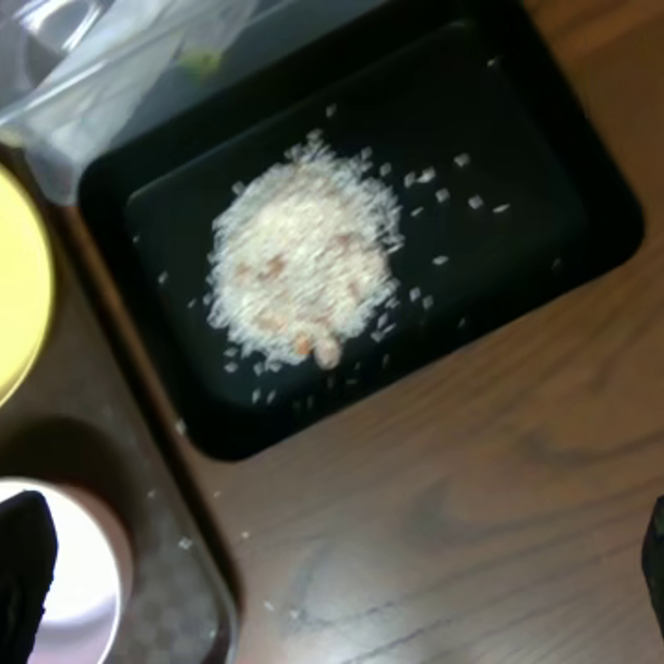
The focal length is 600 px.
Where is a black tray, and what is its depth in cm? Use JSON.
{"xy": [434, 74], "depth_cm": 36.1}
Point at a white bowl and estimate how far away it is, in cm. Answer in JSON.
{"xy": [85, 600], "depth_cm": 35.1}
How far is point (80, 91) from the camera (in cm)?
30.4
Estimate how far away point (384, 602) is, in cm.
34.6
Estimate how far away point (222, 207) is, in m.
0.36
